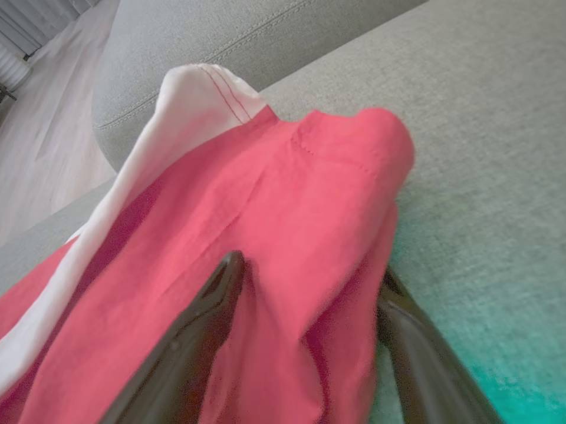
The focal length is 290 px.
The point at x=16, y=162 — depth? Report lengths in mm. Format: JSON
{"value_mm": 1582}

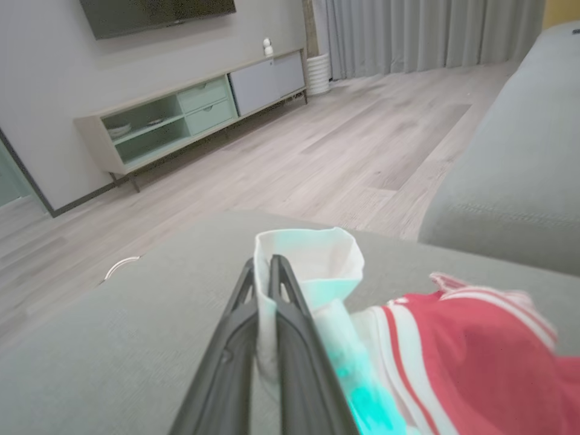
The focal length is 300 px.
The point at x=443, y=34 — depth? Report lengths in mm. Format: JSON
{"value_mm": 3124}

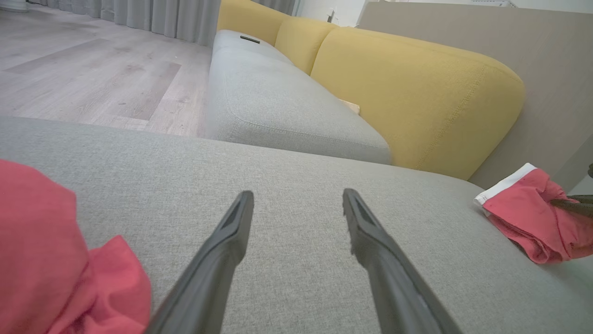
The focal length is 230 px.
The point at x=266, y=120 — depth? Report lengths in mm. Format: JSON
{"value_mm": 570}

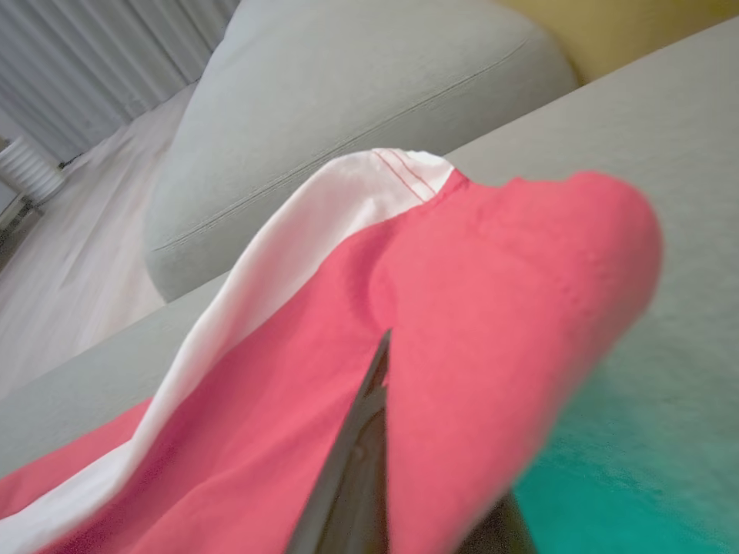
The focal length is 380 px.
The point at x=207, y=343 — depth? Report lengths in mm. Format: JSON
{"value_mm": 127}

